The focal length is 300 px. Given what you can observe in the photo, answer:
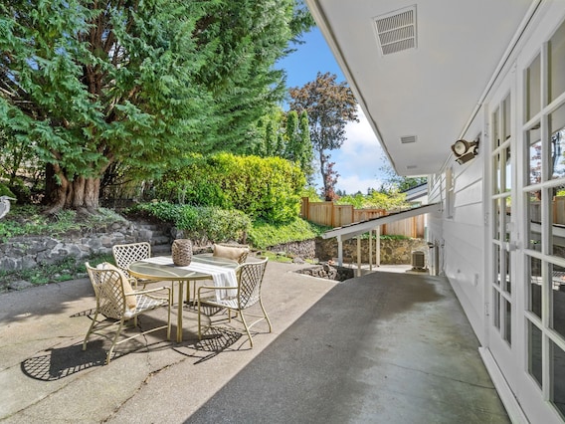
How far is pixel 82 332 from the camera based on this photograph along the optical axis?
3.07 m

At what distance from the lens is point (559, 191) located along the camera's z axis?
1540 mm

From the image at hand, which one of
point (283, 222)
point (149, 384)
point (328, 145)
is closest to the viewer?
point (149, 384)

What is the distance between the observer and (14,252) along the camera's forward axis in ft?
15.5

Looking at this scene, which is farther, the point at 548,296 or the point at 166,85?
the point at 166,85

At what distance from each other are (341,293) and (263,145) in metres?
12.3

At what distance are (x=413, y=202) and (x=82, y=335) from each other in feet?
53.5

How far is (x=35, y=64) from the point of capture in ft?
15.2

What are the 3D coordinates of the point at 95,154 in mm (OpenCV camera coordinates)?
(-3424, -1048, 5404)

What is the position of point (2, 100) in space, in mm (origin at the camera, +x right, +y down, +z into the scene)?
(-4244, -1694, 4402)

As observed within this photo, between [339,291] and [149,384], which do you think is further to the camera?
[339,291]

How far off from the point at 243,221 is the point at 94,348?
6.23m

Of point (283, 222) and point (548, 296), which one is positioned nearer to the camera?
point (548, 296)

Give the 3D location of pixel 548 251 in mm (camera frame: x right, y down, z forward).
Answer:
(1382, 205, 1641)

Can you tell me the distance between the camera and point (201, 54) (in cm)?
591

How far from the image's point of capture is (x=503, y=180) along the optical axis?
8.27 feet

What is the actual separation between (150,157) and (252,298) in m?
4.26

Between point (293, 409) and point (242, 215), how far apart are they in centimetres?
745

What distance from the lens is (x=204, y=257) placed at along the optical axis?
162 inches

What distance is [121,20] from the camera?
5.04 meters

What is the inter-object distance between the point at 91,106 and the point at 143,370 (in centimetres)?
448

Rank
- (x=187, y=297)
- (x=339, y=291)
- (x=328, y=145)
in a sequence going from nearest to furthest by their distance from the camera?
(x=187, y=297) → (x=339, y=291) → (x=328, y=145)

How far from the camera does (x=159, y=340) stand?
3.01 meters
